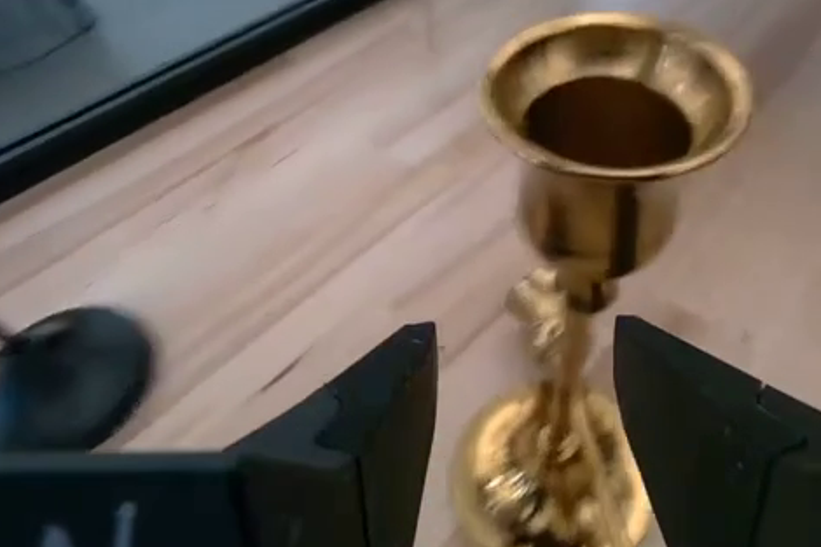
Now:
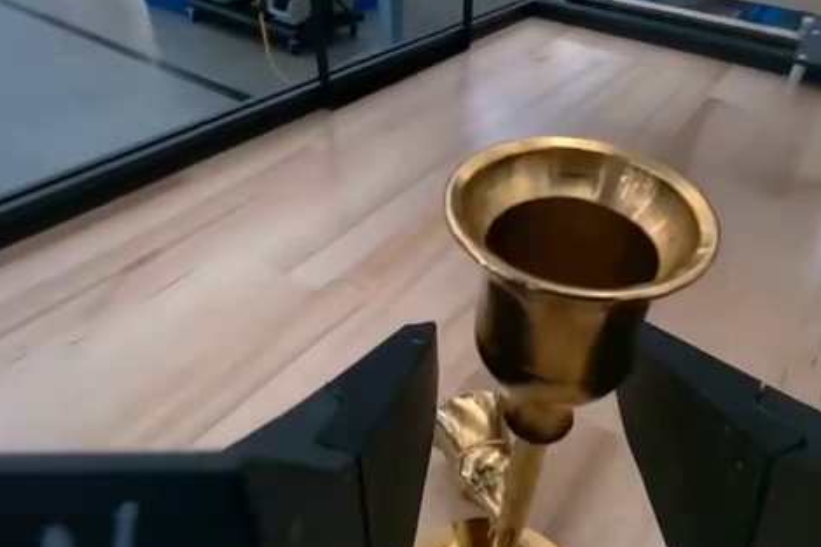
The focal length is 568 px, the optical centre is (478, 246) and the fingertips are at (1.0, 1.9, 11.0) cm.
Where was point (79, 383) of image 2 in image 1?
[216, 241]
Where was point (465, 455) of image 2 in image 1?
[540, 323]
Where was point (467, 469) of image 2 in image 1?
[542, 336]
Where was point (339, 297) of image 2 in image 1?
[432, 174]
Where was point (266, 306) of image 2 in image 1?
[366, 180]
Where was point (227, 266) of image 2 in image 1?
[333, 142]
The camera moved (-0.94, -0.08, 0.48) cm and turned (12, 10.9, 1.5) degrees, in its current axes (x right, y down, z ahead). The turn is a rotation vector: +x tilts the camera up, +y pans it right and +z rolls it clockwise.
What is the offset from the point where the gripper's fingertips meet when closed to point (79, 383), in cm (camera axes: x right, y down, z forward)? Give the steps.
Match in image 1: (216, 241)
Lens distortion: small, but the shift is too small to rely on once the turn is undone
Depth ≈ 23.3 cm
Right of the camera ≈ -16.6 cm
Down from the camera ≈ 5.7 cm
Offset = (right, down, depth) - fingertips = (-16.6, 5.7, 23.3) - (1.0, 1.9, 11.0) = (-17.6, 3.8, 12.3) cm
Between the fingers? no
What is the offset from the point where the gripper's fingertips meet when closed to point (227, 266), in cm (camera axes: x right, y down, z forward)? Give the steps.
Match in image 1: (333, 142)
Lens distortion: small, but the shift is too small to rely on once the turn is undone
Depth ≈ 29.7 cm
Right of the camera = (x - centre x) · depth / focal length = (227 - 478) · 29.7 / 568 = -13.1 cm
Down from the camera = (y - centre y) · depth / focal length = (266 - 246) · 29.7 / 568 = 1.0 cm
Offset = (right, down, depth) - fingertips = (-13.1, 1.0, 29.7) - (1.0, 1.9, 11.0) = (-14.1, -0.9, 18.7) cm
Between the fingers? no
